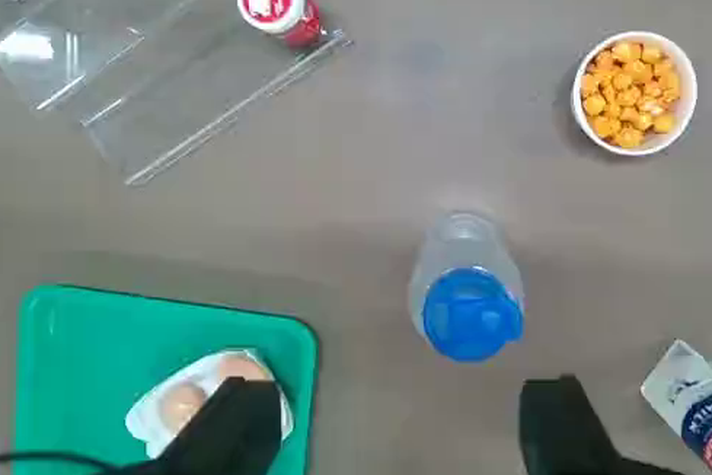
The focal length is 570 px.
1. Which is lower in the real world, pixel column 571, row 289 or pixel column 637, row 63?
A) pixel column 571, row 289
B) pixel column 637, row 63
A) pixel column 571, row 289
